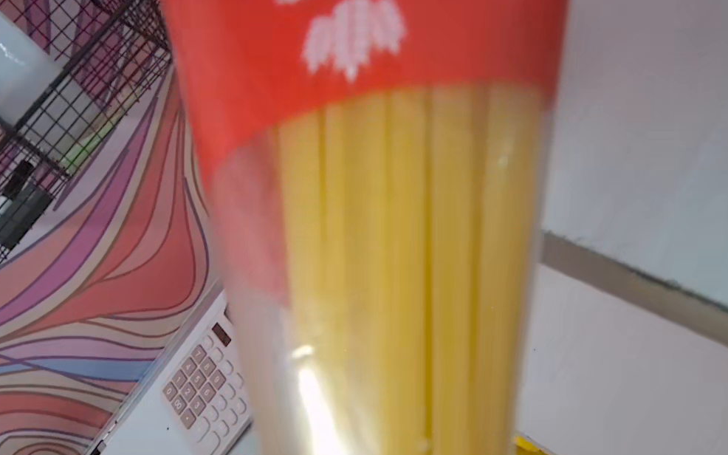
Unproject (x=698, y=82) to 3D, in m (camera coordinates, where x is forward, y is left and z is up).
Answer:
(0.131, -0.087, 0.035)

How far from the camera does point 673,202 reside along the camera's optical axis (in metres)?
0.117

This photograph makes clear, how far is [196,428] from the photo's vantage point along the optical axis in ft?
1.692

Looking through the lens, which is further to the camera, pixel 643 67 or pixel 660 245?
pixel 643 67

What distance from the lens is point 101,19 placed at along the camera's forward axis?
48.0 centimetres

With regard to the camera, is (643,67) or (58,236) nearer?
(643,67)

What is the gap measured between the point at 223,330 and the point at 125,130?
0.716 ft

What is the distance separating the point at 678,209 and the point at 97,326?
620 mm

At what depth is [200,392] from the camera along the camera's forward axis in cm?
53.0

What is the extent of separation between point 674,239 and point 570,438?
0.931 ft

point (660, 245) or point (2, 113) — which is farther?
point (2, 113)

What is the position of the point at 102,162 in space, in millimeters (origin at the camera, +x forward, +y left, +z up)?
(540, 268, 58)

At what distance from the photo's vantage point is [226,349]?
21.24 inches

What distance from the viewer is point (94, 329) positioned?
1.921 feet

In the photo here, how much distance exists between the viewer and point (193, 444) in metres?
0.509

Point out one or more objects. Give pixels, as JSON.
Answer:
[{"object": "red spaghetti bag", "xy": [396, 247]}]

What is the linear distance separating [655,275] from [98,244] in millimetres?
574

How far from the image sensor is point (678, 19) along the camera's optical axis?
0.473 ft
